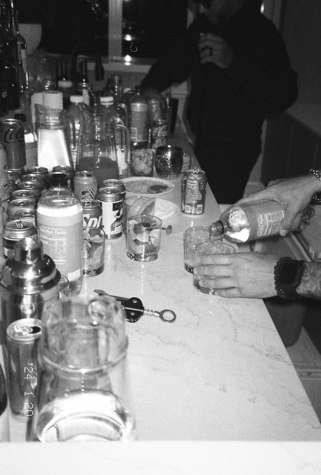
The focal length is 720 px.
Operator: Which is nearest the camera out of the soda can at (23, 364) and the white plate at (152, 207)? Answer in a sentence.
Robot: The soda can is closer to the camera.
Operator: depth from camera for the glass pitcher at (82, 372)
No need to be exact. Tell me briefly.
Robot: Roughly 0.9 m from the viewpoint.
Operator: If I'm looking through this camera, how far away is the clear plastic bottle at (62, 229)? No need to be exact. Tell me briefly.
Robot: Looks like 1.3 m.
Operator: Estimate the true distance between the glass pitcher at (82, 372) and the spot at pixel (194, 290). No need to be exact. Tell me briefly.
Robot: About 0.6 m.
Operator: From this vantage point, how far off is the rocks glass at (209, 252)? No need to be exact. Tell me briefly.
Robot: 1.6 m, roughly.
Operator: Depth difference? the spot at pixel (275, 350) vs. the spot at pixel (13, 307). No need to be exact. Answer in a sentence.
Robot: The spot at pixel (275, 350) is farther by 0.2 m.
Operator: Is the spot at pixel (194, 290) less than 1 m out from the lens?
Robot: no
